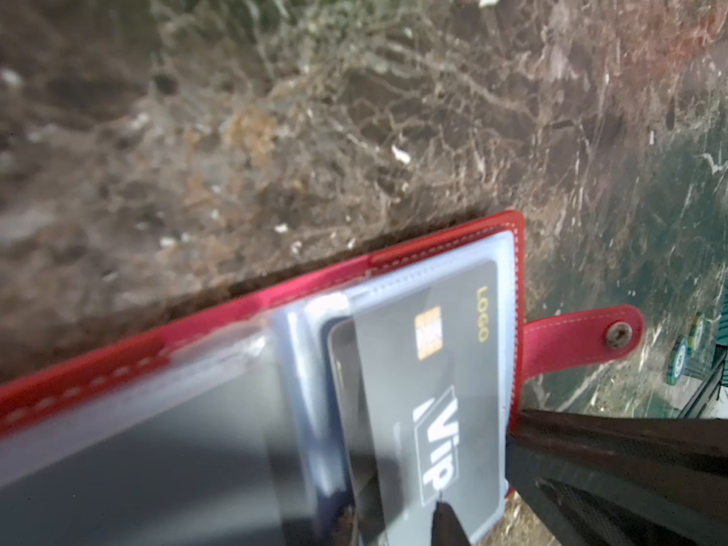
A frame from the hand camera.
Pushing the black VIP card seen at (418, 410) to the red cover seen at (563, 341) moves it, in depth from the camera, farther
In the frame, the black VIP card seen at (418, 410) relative to the red cover seen at (563, 341) is on the left.
